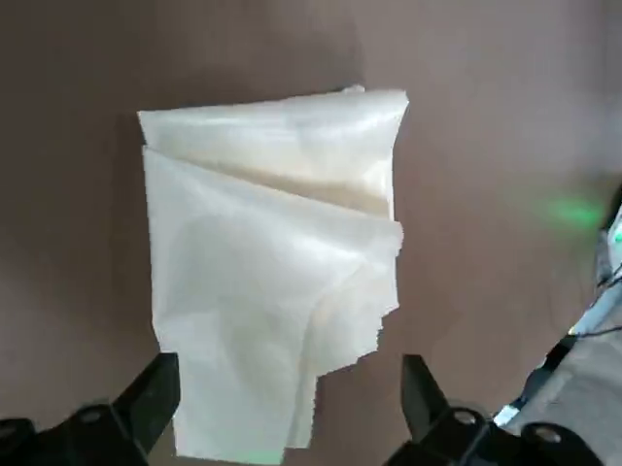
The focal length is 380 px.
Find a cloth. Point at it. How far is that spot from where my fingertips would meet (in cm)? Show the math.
Where the fingertips would meet: at (292, 360), depth ~ 15.6 cm
Cloth: at (272, 292), depth ~ 23.9 cm
Ahead = object depth - fingertip depth = 23.9 - 15.6 = 8.3 cm
Right of the fingertips ~ -1.7 cm
Down from the fingertips ~ -1.6 cm
Total distance = sqrt(ahead**2 + right**2 + down**2) = sqrt(8.3**2 + (-1.7)**2 + (-1.6)**2) = 8.6 cm
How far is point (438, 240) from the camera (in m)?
0.415
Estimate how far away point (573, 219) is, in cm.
58.3
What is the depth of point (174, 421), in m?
0.236
